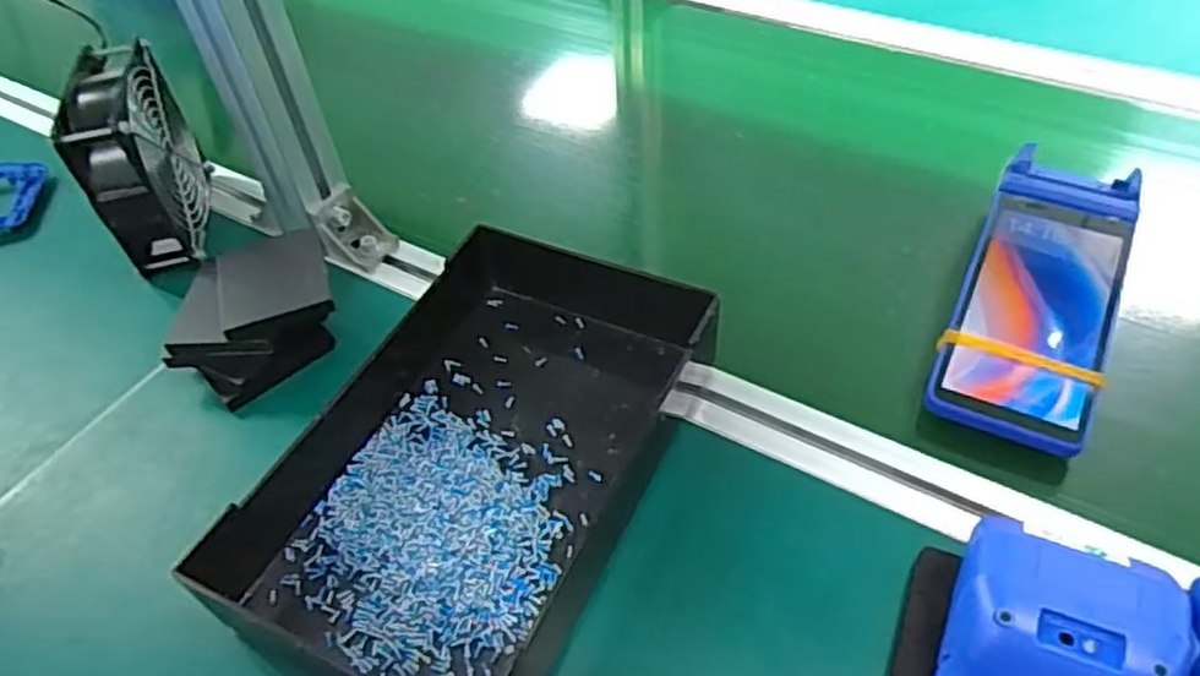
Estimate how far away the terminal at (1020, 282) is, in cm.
49.3
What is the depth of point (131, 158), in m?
0.552
